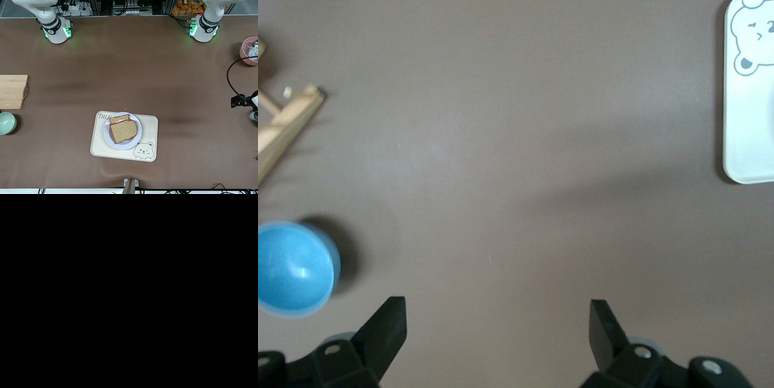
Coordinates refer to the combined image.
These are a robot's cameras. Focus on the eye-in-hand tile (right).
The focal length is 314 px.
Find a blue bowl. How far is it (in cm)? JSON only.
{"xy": [291, 271], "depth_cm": 47.1}
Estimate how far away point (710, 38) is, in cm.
43.6
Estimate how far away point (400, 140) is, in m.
0.457
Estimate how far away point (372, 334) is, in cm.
11.8
